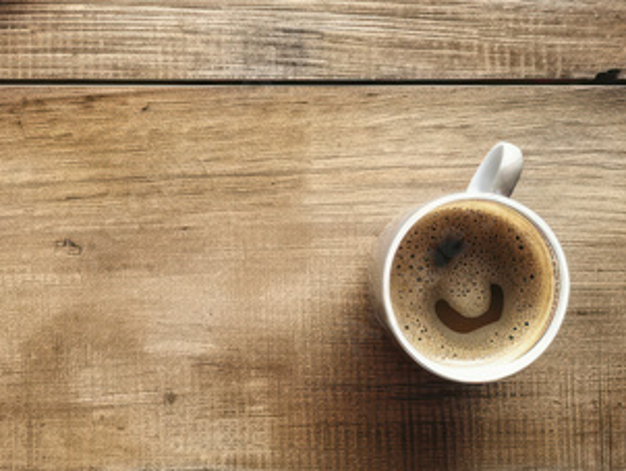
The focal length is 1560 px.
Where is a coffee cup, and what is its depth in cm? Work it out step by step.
Position in the image: (473, 279)
Opposite edges: (448, 378), (504, 142)
Apparent span = √((504 − 448)² + (378 − 142)²) = 243 px
Real span ≈ 11.9 cm
Distance from the camera = focal length × real span ÷ apparent span = 1560 × 11.9 ÷ 243 = 76.4 cm
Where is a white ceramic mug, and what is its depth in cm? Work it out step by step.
Position in the image: (496, 196)
Opposite edges: (446, 378), (502, 142)
Apparent span = √((502 − 446)² + (378 − 142)²) = 243 px
Real span ≈ 11.5 cm
Distance from the camera = focal length × real span ÷ apparent span = 1560 × 11.5 ÷ 243 = 73.8 cm
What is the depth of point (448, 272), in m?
0.770
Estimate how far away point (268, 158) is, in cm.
78.5
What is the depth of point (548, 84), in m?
0.789
